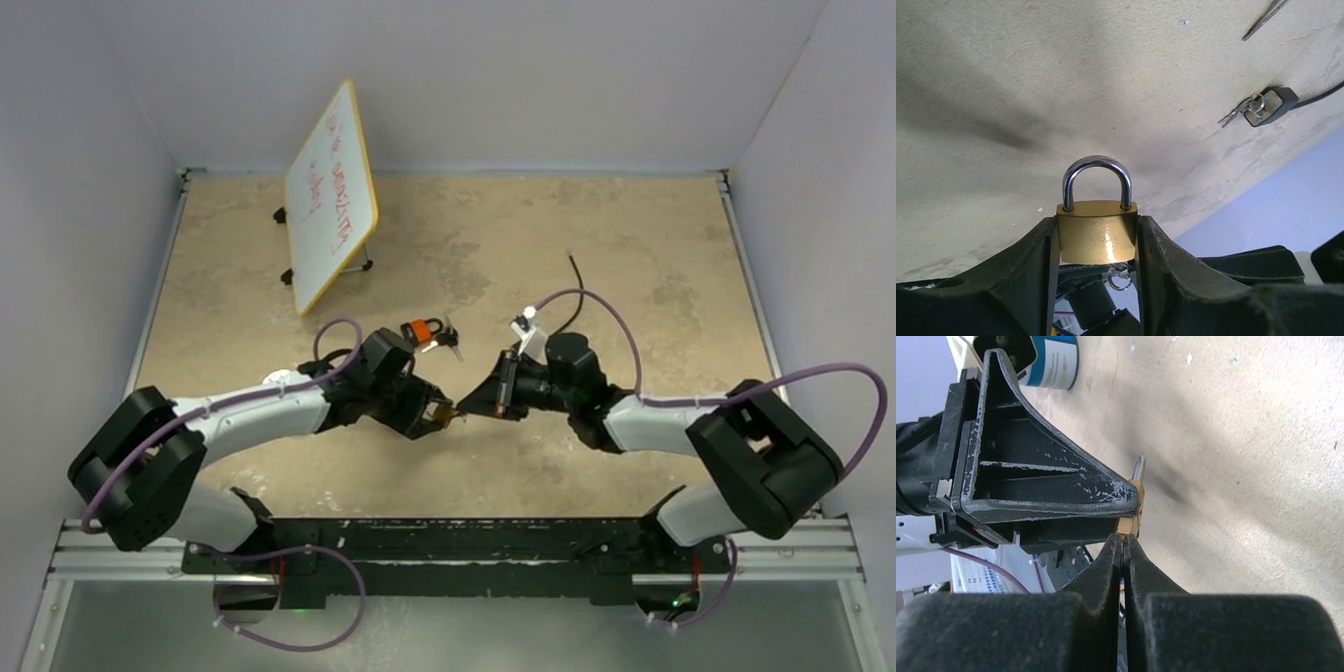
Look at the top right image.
**Please report the distance between the lens and the spot at [1160, 246]. Measure in inches.**
about 4.0 inches

**How far would I have to move to get from the counter at [955, 84] to the spot at [1121, 258] in a straight line? Measure in inches.**
about 4.0 inches

**Is the counter at [955, 84] farther from the camera than the spot at [1043, 86], or is it the other way around?**
the spot at [1043, 86]

